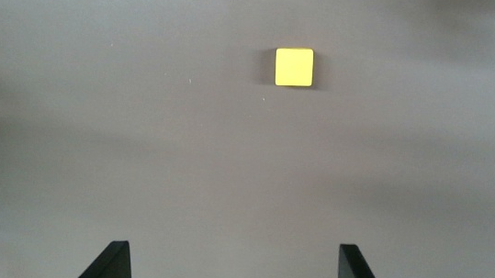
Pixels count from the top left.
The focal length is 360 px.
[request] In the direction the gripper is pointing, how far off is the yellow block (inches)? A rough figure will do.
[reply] 13 inches
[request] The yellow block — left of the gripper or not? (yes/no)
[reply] no
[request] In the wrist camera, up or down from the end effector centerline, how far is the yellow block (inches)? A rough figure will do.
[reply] up 4 inches
